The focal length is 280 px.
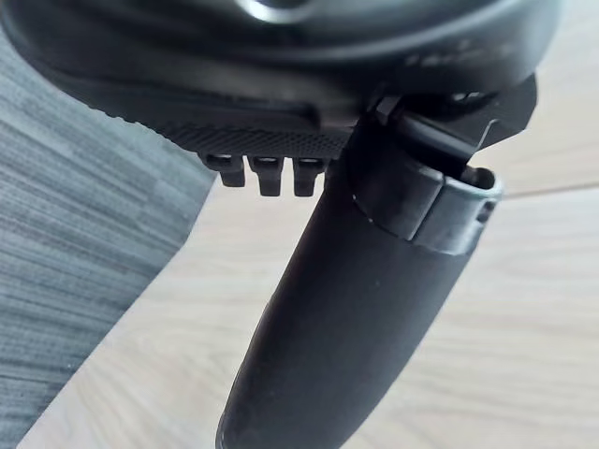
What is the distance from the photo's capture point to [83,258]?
546 mm

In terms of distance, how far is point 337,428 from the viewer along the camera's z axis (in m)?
0.065

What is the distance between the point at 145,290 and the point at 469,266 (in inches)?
24.64

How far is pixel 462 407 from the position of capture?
204mm

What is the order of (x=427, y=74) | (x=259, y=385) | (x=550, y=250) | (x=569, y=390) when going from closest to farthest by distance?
(x=427, y=74) < (x=259, y=385) < (x=569, y=390) < (x=550, y=250)

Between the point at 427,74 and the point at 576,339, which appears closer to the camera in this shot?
the point at 427,74

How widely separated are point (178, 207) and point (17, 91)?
0.340 meters

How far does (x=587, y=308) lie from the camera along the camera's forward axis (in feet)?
0.627

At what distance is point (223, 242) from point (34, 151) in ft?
1.211

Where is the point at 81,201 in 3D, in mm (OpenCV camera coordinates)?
(-446, -75, 550)

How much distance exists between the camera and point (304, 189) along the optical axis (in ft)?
0.457

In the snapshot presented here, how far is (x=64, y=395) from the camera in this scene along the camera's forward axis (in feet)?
1.705

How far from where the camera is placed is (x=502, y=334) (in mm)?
213

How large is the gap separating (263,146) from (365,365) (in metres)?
0.061

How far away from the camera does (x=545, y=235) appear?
0.226m

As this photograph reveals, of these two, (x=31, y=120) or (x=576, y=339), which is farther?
(x=31, y=120)

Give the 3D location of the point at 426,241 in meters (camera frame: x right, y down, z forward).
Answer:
(0.021, 0.000, 0.050)

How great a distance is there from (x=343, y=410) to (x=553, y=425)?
199 millimetres

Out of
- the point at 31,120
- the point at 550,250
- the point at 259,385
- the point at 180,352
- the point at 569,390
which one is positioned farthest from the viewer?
the point at 31,120

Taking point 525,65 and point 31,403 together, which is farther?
point 31,403

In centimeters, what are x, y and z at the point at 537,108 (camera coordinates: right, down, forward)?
(23.1, -13.4, 28.1)

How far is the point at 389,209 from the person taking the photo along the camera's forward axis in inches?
1.92

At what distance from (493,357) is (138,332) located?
0.557 metres
